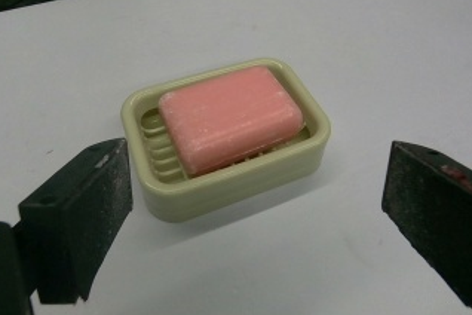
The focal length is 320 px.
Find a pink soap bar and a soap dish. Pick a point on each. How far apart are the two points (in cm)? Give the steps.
Pink soap bar: at (230, 115), depth ≈ 18.8 cm
Soap dish: at (183, 196), depth ≈ 17.7 cm
Offset in the image plane ≈ 5.3 cm
Depth offset = 18.8 - 17.7 = 1.1 cm
Distance = √(offset in the image plane² + depth offset²) = √(5.3² + 1.1²) = 5.4 cm
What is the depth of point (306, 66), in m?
0.280
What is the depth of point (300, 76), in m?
0.271
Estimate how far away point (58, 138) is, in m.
0.230
